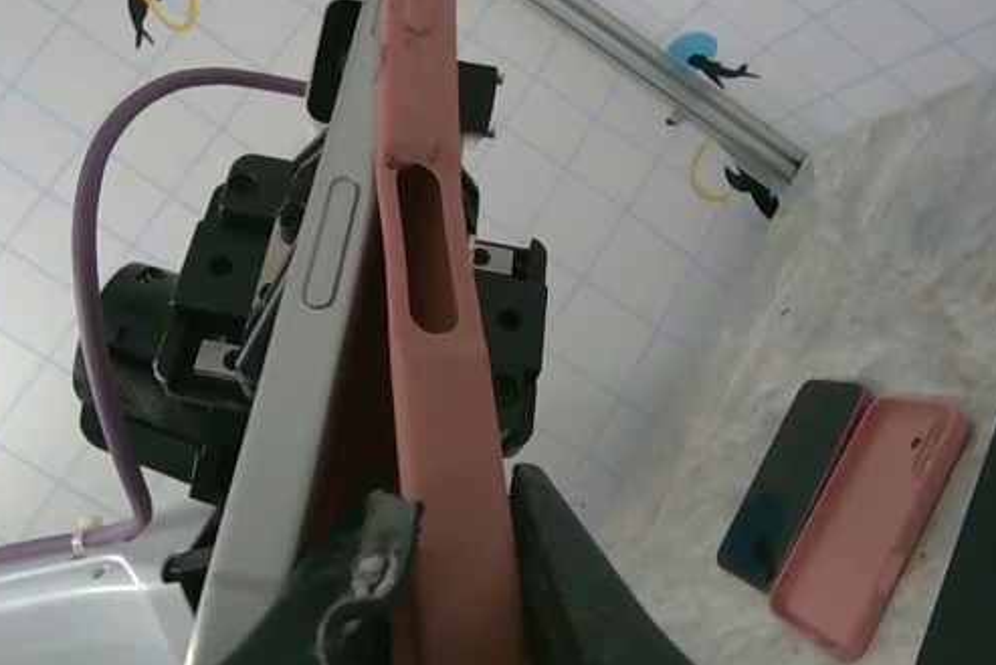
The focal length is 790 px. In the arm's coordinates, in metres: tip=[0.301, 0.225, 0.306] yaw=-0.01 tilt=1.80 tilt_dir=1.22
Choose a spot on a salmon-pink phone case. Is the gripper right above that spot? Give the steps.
Salmon-pink phone case: pixel (837, 581)
Spot straight below the gripper: (451, 508)
Error right in the image ~ -0.027 m, after correcting for the viewing angle (in raw pixels, the point is right of the landing spot)
Error up in the image ~ 0.337 m, after correcting for the viewing angle (in raw pixels, the point is below the landing spot)
Image right, in the arm's axes = (cos(yaw), sin(yaw)) = (cos(-0.01), sin(-0.01)) = (1.000, -0.010)
Image up, in the arm's axes = (-sin(yaw), cos(yaw)) = (0.010, 1.000)
Move = error right * image right + error up * image up = -0.027 * (1.000, -0.010) + 0.337 * (0.010, 1.000) = (-0.024, 0.337) m
Goal = tip + move = (0.301, 0.225) + (-0.024, 0.337) = (0.277, 0.562) m
Length of the move = sqrt((-0.024)**2 + 0.337**2) = 0.338 m
Lined up (within 0.02 m)? 0.338 >= 0.02, so no
